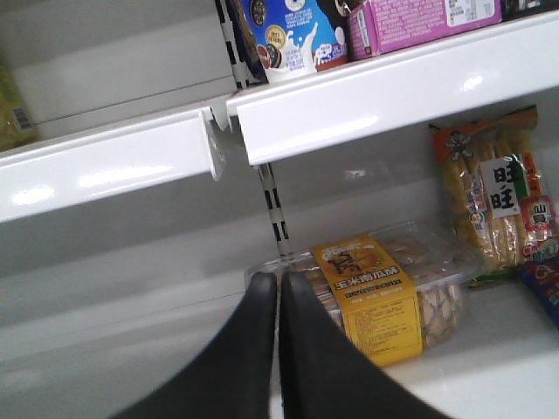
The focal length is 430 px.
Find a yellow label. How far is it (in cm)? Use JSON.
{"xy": [376, 294], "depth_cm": 39.1}
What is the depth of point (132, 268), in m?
0.603
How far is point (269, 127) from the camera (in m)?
0.193
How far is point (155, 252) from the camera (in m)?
0.598
